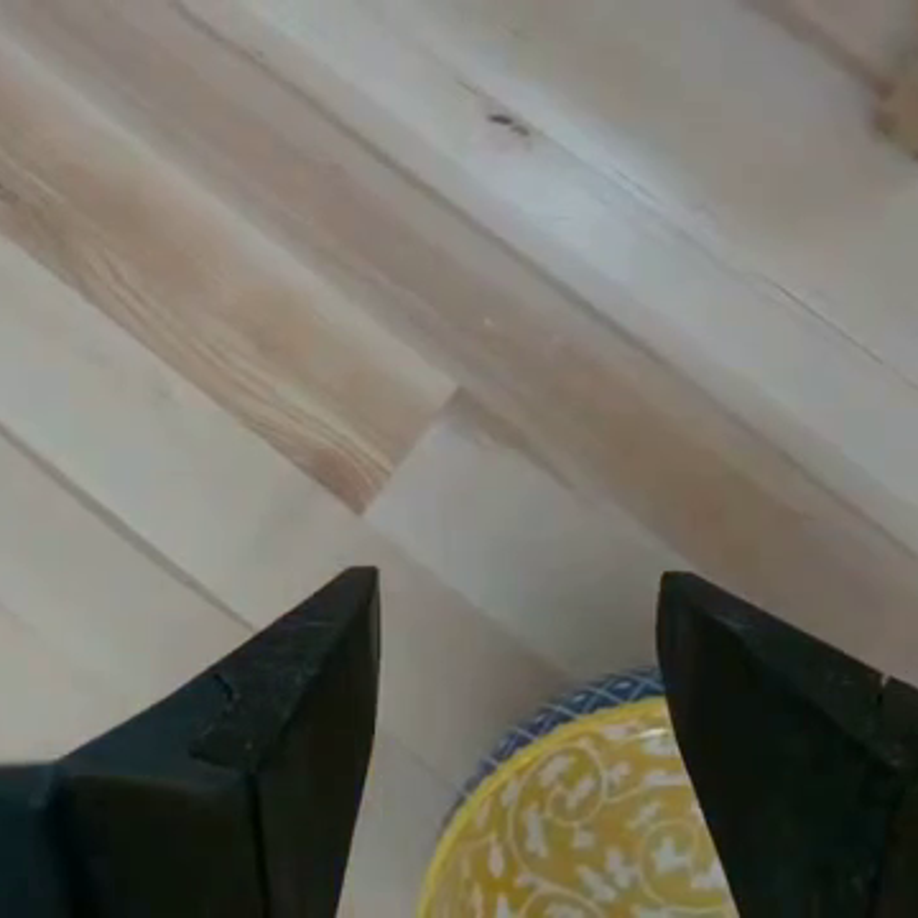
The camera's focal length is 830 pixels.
Horizontally, the patterned bowl near (575,840) is offset from the gripper to the right.
Judging by the wrist camera, the tool tip reaches alignment with the patterned bowl near (575,840) by moving down.
The picture puts the patterned bowl near (575,840) at a depth of 8.3 inches.
